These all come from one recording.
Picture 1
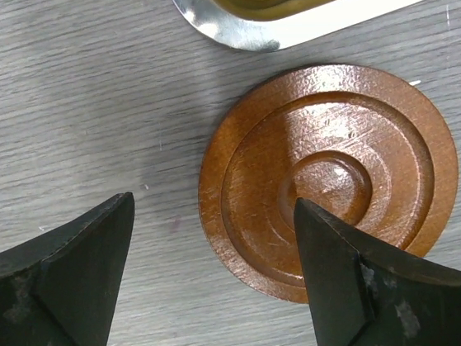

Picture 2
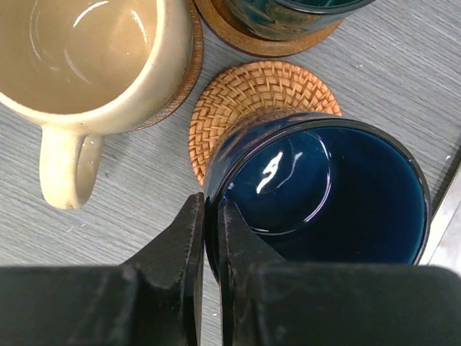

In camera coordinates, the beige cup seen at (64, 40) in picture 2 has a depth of 213 mm.
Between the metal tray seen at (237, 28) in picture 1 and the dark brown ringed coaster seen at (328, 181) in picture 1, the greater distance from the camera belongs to the dark brown ringed coaster.
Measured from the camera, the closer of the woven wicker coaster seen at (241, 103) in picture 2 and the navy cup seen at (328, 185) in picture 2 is the navy cup.
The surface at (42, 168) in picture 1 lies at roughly 158 mm from the camera.
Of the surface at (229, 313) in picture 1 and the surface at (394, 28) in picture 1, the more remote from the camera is the surface at (229, 313) in picture 1.
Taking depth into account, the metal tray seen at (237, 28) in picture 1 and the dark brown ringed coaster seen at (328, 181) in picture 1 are 74 mm apart.
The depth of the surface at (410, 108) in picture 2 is 252 mm.
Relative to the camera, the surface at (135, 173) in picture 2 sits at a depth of 244 mm.
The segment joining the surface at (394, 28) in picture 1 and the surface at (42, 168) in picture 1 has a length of 161 mm.
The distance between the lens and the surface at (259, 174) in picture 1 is 154 mm.
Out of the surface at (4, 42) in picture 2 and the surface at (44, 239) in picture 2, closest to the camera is the surface at (4, 42) in picture 2.
